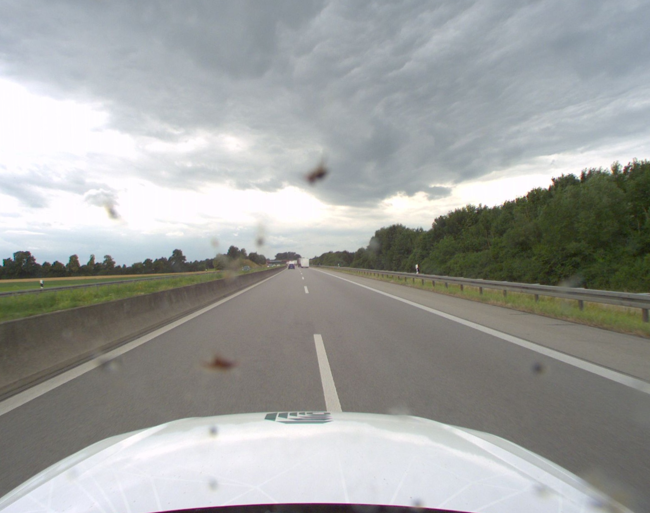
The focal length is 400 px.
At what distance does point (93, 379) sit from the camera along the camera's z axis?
5197 mm

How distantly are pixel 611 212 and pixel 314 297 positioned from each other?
33897mm

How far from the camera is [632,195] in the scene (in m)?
39.0

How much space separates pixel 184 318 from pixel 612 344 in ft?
32.0

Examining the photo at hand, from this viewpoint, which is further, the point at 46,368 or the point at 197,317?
the point at 197,317

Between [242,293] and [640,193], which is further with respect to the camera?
[640,193]

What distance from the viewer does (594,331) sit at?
8.68 meters

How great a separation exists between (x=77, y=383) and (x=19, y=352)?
3.11 ft

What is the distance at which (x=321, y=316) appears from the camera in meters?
11.4

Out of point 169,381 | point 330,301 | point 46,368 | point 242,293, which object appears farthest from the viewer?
point 242,293

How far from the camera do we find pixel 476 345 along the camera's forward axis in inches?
290

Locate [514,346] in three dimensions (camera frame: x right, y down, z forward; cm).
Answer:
(324, 154, 725)

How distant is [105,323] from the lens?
751cm

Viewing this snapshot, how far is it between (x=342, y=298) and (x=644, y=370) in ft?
39.5

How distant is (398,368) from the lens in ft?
19.1

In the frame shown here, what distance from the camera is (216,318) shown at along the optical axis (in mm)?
11090

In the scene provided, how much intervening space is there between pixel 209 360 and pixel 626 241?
4935 cm

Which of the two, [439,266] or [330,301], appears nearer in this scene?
[330,301]

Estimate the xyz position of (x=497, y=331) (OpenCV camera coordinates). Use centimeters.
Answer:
(356, 157, 874)

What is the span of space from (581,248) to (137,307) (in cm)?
4076

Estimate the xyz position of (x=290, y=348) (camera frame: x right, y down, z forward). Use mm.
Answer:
(-651, 1625, 7069)

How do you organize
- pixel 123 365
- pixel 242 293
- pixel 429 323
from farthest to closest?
1. pixel 242 293
2. pixel 429 323
3. pixel 123 365

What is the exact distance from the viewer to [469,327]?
30.5 ft
